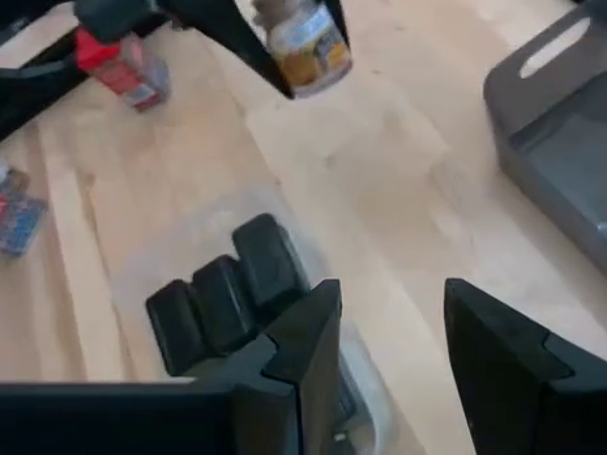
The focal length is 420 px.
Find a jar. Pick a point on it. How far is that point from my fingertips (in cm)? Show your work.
Where the fingertips would meet: pixel (391, 291), depth ≈ 10.9 cm
Jar: pixel (304, 41), depth ≈ 22.9 cm
Ahead = object depth - fingertip depth = 22.9 - 10.9 = 12.0 cm
Right of the fingertips ≈ -3.6 cm
Down from the fingertips ≈ -11.6 cm
Straight-line distance = sqrt(ahead^2 + right^2 + down^2) = sqrt(12.0^2 + (-3.6)^2 + (-11.6)^2) = 17.1 cm
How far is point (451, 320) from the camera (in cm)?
9.7
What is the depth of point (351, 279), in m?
0.329
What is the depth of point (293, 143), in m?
0.395
